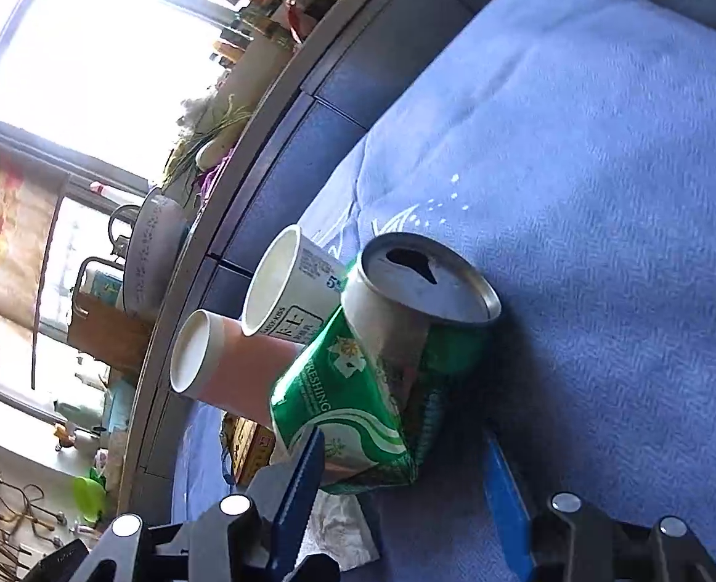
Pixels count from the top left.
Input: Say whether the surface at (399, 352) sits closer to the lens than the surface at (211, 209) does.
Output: Yes
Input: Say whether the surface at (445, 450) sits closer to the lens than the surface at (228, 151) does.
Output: Yes
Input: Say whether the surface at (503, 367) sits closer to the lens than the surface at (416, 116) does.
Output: Yes
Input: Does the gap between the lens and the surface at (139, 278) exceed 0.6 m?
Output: Yes
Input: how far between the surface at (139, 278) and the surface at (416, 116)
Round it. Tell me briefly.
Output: roughly 0.78 m
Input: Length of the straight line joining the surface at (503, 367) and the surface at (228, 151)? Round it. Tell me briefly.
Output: Roughly 1.09 m in a straight line.
